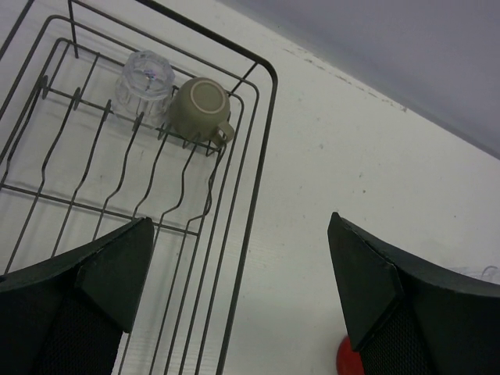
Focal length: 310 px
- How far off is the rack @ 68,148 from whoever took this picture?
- Roughly 333 millimetres.
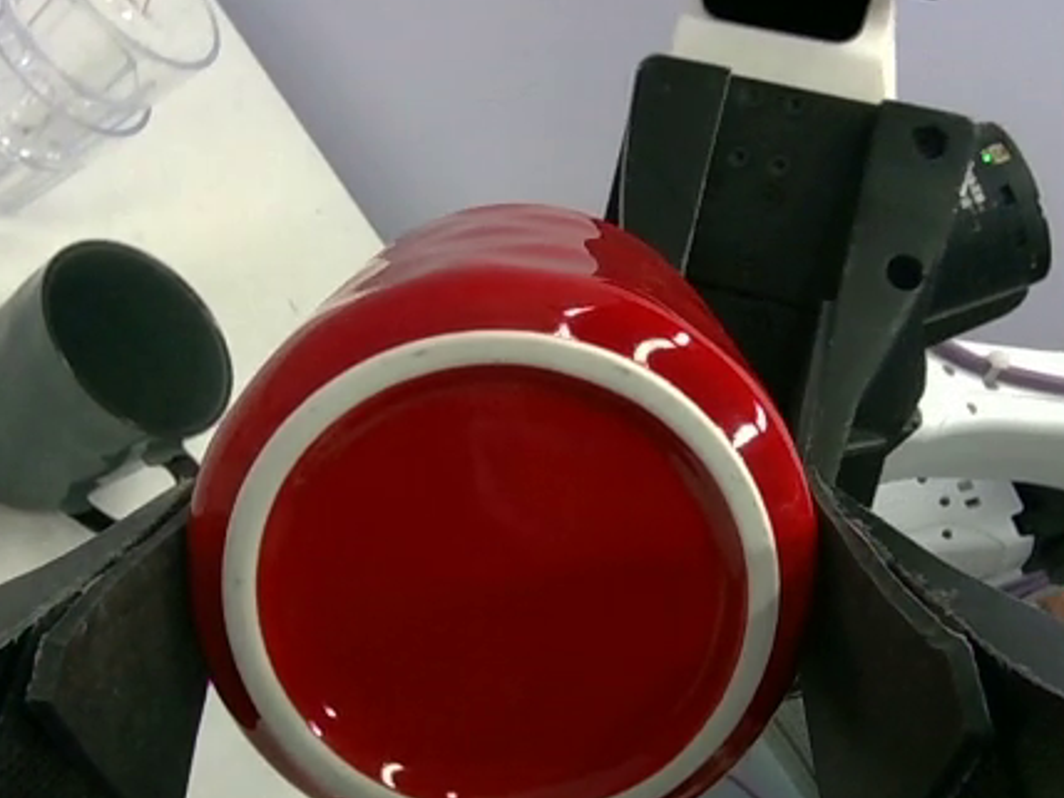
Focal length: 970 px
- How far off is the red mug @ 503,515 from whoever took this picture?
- Roughly 114 millimetres.
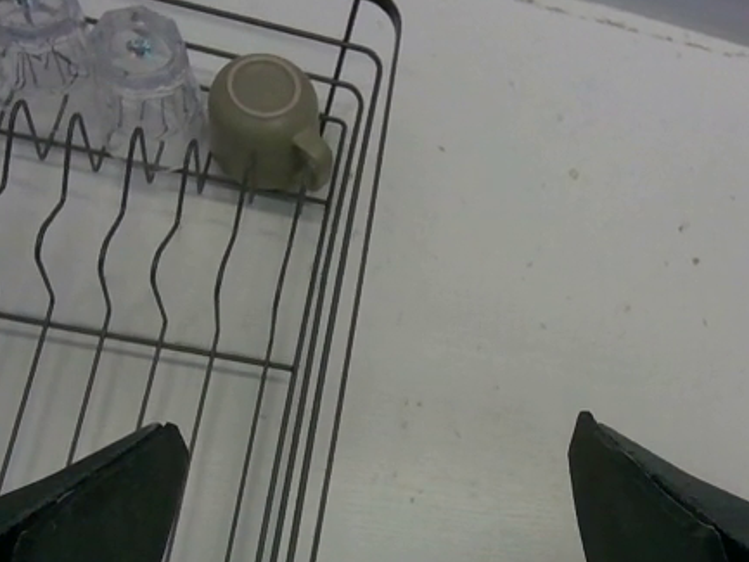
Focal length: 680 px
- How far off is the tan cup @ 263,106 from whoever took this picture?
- Roughly 364 millimetres.
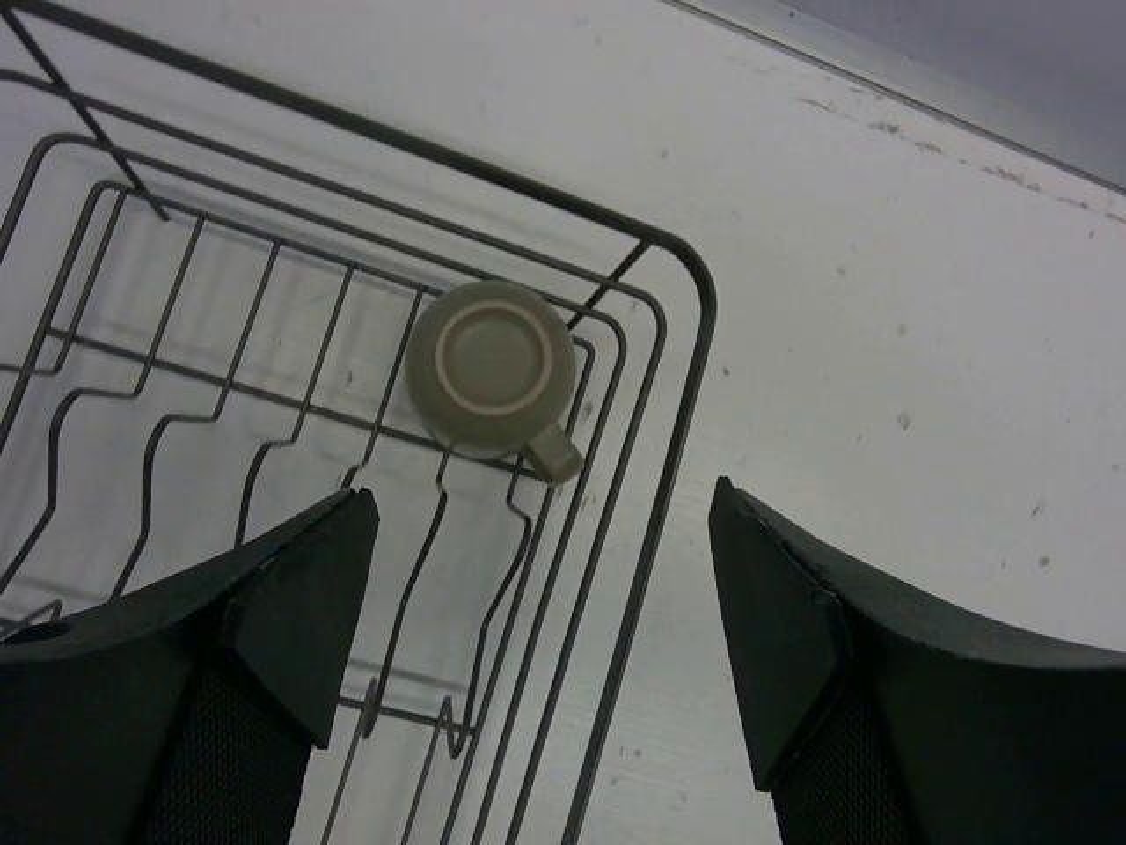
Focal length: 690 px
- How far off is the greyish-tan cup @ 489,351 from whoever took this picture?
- Roughly 233 millimetres.
